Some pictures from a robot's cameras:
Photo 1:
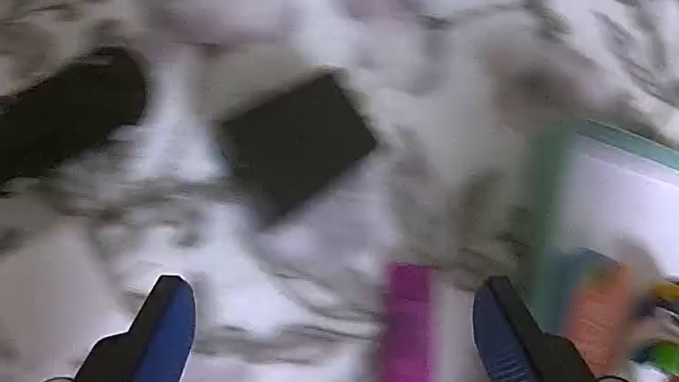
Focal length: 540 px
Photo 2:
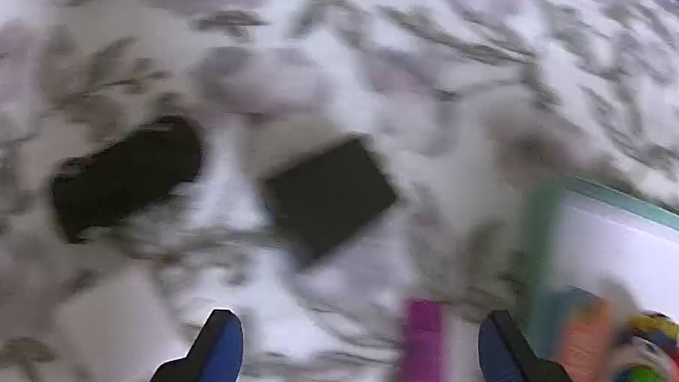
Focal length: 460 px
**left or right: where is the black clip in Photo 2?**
left

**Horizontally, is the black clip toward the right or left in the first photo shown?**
left

